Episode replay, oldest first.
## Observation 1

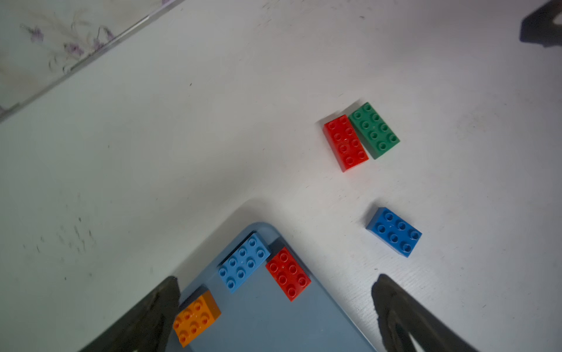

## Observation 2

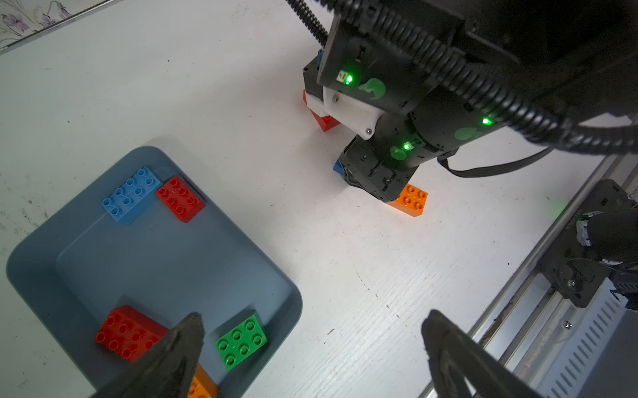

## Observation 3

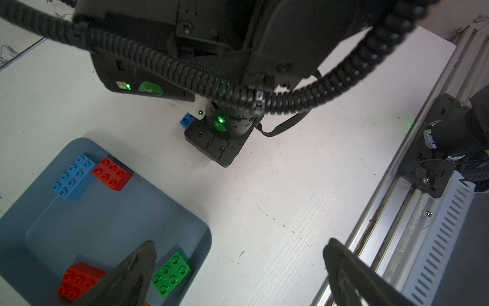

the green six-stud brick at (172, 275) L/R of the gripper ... left
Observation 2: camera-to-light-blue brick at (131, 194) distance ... 27.6cm
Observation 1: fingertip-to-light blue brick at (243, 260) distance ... 16.2cm
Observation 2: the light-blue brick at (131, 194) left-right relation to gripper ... left
